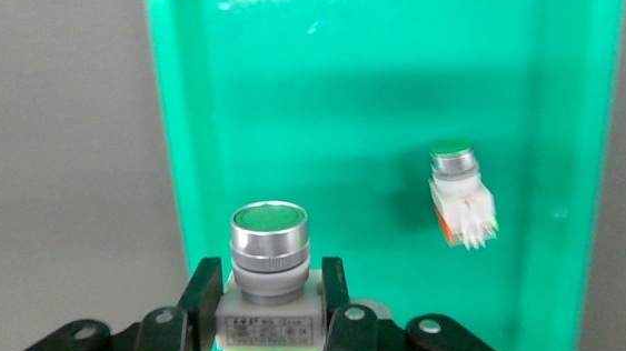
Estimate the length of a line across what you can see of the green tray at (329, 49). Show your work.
Physical size: about 26.7 cm
Opposite edges: (160, 91), (604, 151)
Apparent size = sqrt((604 - 160)^2 + (151 - 91)^2) = 448 px
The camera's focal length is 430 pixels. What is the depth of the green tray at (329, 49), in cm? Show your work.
Depth = focal length * physical size / apparent size = 430 * 26.7 / 448 = 25.6 cm
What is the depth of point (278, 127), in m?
0.29
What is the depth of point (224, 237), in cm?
30.8
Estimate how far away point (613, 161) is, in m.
0.29
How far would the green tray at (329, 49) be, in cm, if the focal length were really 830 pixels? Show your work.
Depth = focal length * physical size / apparent size = 830 * 26.7 / 448 = 49.5 cm
